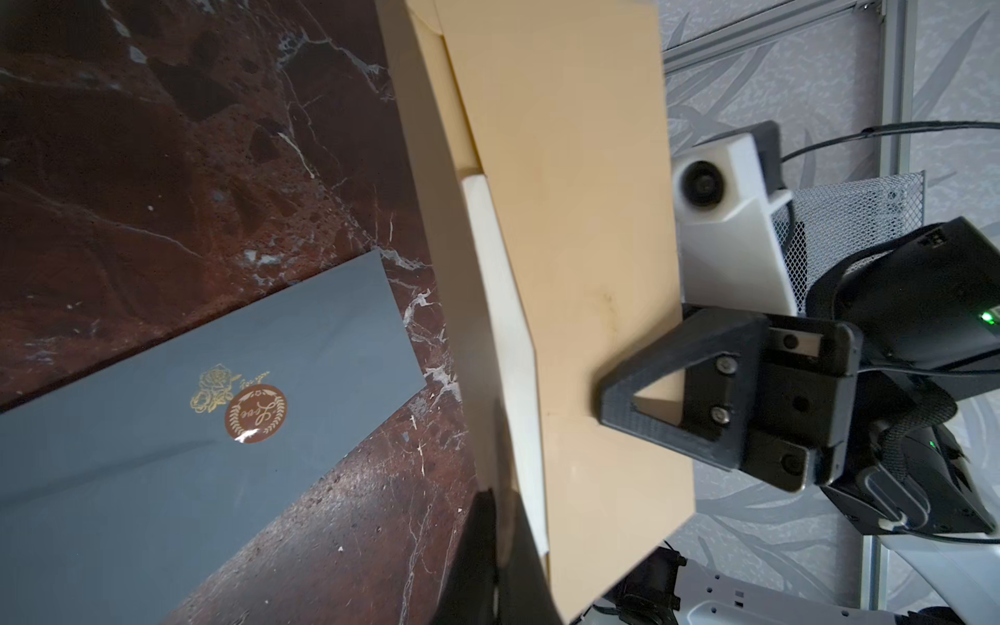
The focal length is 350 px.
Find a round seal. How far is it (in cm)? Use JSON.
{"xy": [254, 413], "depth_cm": 19.3}
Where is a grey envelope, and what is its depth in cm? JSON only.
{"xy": [137, 496], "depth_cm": 15.7}
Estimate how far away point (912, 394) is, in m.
0.187
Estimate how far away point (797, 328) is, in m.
0.151
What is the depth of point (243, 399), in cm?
18.9
